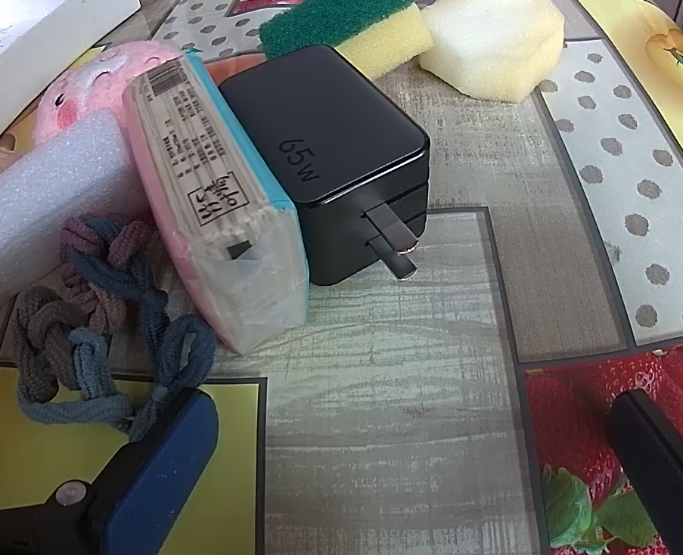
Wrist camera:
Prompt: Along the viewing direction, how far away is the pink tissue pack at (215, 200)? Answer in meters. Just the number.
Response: 0.091

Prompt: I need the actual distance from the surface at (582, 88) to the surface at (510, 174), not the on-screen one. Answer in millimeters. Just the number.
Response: 67

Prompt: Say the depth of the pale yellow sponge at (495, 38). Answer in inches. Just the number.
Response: 6.5

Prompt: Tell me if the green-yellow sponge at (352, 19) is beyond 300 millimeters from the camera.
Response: no

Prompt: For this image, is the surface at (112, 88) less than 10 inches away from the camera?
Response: yes

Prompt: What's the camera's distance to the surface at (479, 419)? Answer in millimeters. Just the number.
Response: 110

